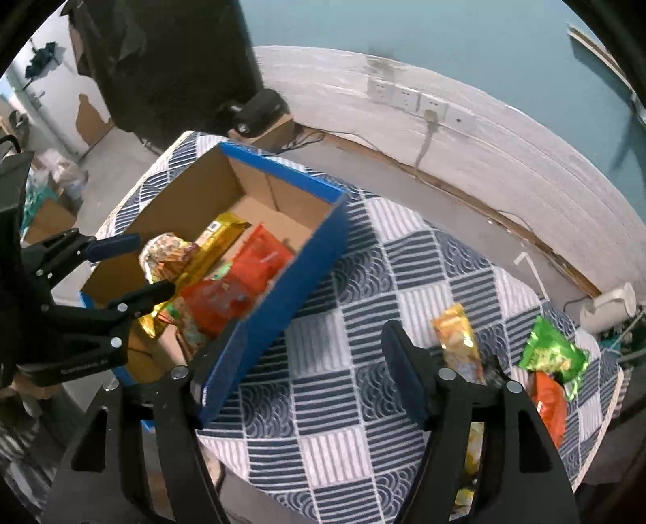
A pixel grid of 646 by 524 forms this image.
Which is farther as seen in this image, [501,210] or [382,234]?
[501,210]

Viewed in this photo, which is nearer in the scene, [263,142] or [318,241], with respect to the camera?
[318,241]

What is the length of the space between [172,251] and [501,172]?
85.2 cm

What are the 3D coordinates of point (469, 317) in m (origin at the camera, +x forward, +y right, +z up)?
(0.280, 0.191, -0.072)

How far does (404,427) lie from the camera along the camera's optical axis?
238 mm

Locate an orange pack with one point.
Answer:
(550, 404)

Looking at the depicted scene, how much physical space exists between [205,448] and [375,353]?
256 millimetres

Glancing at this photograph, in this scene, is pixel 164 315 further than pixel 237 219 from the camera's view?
No

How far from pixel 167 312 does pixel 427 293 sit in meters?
0.318

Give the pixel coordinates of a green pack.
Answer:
(554, 355)

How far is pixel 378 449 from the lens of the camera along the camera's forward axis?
0.227 metres

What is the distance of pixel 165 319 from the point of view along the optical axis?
0.252 meters

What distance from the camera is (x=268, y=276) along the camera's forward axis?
0.262 meters

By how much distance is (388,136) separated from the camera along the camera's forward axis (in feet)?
2.573

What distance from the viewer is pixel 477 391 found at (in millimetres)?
69

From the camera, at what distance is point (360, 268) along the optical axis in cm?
31.9

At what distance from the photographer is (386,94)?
0.635m

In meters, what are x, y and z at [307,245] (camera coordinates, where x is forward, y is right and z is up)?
(0.221, -0.014, 0.015)

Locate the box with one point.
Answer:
(291, 283)

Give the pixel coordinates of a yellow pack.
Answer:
(457,343)

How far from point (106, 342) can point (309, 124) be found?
1.068 metres
